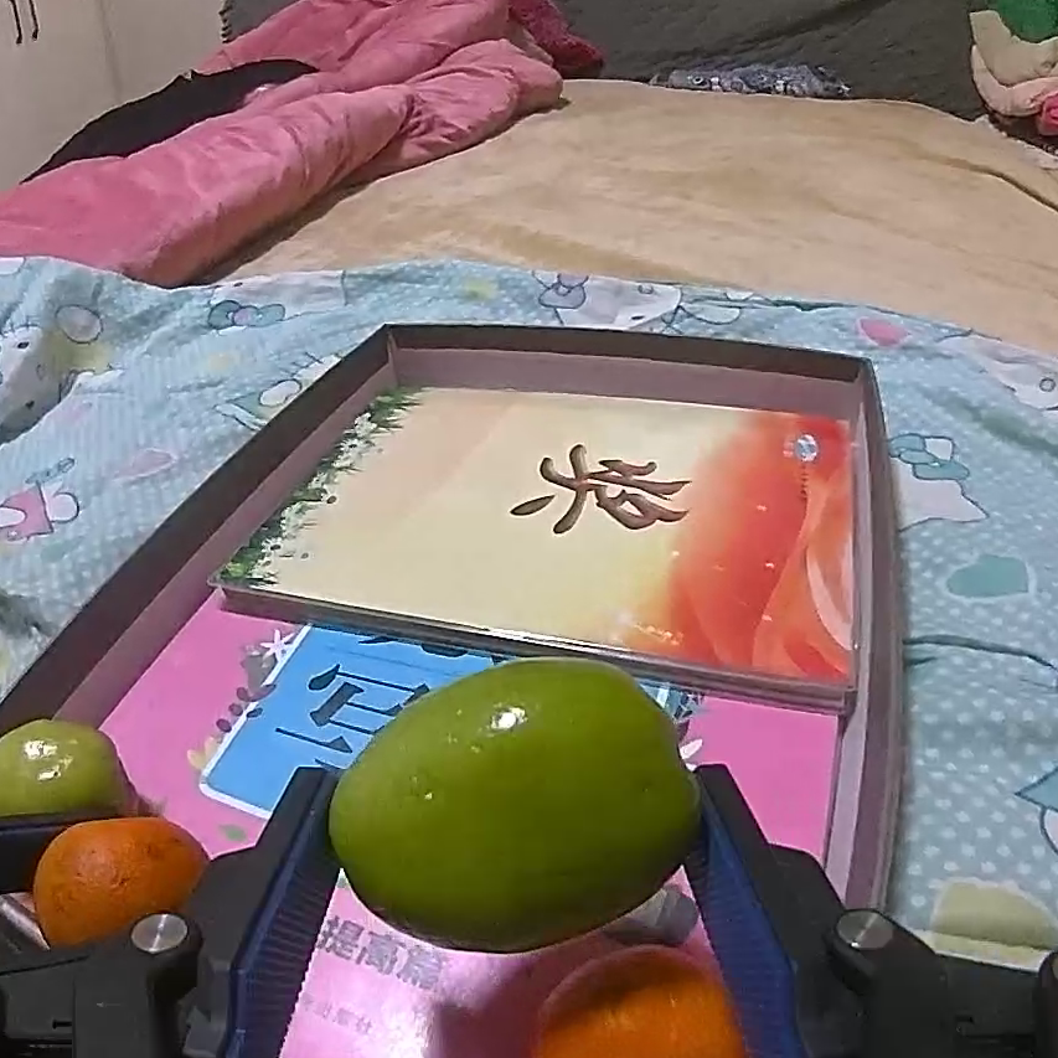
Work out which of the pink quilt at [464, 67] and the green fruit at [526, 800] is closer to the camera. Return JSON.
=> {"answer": "green fruit"}
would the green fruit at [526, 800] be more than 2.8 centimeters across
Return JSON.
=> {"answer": true}
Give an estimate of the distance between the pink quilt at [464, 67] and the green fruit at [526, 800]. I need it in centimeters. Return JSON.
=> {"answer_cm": 132.0}
